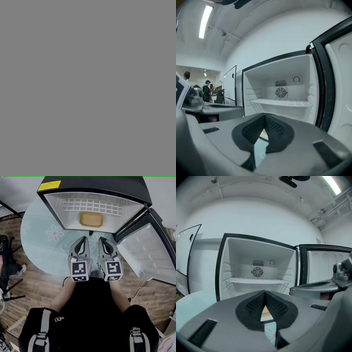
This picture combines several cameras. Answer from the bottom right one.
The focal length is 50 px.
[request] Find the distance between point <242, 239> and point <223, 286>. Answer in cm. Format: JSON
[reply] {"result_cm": 23.7}
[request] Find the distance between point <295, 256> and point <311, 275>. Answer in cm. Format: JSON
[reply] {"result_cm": 13.9}
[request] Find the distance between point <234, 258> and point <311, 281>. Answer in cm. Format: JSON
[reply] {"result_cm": 47.0}
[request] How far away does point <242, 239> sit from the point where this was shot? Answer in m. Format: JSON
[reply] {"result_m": 0.221}
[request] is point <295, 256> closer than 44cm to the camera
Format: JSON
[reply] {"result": true}
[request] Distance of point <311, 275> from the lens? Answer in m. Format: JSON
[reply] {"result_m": 0.200}
